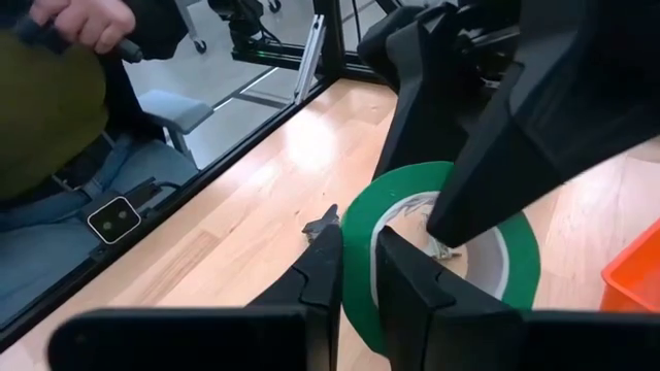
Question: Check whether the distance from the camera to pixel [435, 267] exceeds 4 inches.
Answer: No

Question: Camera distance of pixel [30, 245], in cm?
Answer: 49.9 centimeters

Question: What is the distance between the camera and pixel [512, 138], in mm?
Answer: 85 millimeters

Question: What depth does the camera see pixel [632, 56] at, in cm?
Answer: 8.1 centimeters

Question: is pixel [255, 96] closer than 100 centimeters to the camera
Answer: No

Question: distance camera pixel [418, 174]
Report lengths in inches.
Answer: 4.0 inches

